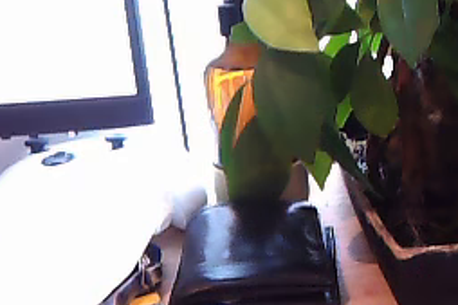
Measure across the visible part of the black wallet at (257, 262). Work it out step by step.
Actual span ≈ 8.8 cm
Edge pixels: (179, 267), (333, 259)
Span in pixels = √((333 − 179)² + (267 − 259)²) = 154 px
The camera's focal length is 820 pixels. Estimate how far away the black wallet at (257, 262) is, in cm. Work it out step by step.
Depth = focal length × actual span ÷ span in pixels = 820 × 8.8 ÷ 154 = 46.9 cm
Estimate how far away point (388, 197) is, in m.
0.494
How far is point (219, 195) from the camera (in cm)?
54.8
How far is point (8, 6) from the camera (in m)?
0.414
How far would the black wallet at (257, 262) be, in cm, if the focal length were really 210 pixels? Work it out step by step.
Depth = focal length × actual span ÷ span in pixels = 210 × 8.8 ÷ 154 = 12.0 cm
